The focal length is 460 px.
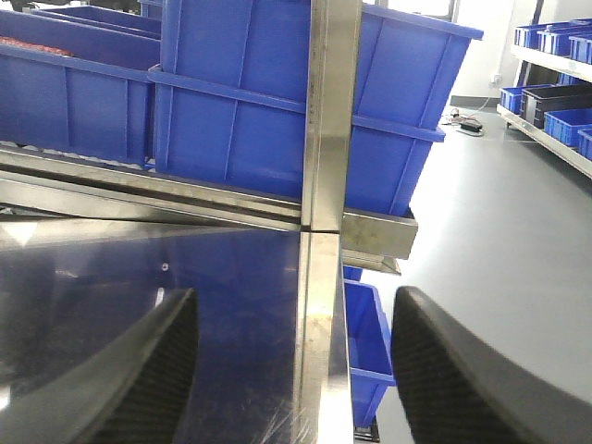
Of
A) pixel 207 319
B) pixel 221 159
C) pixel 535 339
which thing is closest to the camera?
pixel 207 319

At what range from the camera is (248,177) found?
778 mm

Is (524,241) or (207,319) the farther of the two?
(524,241)

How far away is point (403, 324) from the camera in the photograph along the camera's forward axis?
0.359 feet

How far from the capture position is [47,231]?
2.177 ft

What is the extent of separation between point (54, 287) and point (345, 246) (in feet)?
1.43

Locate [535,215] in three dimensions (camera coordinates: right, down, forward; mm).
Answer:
(1428, 51, 2735)

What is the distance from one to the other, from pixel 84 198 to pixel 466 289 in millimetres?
1747

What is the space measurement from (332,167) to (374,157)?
0.398ft

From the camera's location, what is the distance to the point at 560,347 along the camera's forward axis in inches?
67.18

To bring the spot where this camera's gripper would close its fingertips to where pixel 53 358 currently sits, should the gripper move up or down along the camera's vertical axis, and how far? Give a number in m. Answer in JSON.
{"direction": "down", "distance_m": 0.115}

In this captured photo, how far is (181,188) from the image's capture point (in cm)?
73.9

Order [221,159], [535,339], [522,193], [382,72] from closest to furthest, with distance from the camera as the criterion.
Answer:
[382,72], [221,159], [535,339], [522,193]

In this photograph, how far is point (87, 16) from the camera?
1.12m

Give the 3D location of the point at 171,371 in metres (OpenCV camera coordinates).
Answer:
(-0.026, 0.034, 0.096)

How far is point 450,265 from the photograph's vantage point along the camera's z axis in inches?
87.24

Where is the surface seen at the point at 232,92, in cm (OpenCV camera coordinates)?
(-9.5, -17.7, 70.3)

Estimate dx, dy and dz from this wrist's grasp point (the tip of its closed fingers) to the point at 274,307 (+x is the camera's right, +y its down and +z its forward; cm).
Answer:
(-2.4, 8.6, 41.1)

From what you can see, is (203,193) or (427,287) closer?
(203,193)

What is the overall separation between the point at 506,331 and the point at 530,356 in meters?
0.14

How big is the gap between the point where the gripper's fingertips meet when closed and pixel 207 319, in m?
0.41

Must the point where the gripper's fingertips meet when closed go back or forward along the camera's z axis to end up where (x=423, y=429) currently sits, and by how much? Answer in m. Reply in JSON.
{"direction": "back", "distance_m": 0.021}

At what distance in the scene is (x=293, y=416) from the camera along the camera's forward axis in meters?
0.40

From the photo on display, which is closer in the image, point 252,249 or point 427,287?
point 252,249

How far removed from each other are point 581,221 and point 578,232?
16.1 centimetres

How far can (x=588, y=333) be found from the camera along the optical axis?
5.850 feet

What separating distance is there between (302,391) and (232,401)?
0.06 m
